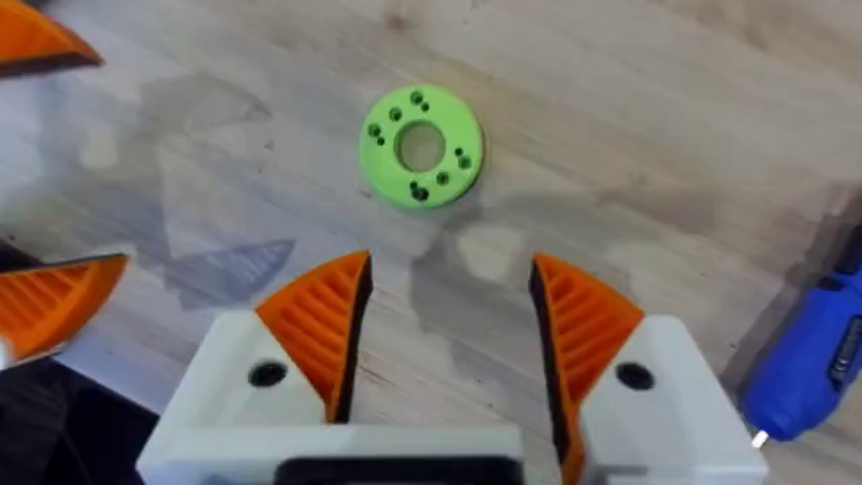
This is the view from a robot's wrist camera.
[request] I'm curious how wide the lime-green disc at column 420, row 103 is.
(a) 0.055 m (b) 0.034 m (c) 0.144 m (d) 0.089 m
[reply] d
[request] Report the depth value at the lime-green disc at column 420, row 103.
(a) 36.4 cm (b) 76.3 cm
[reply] a
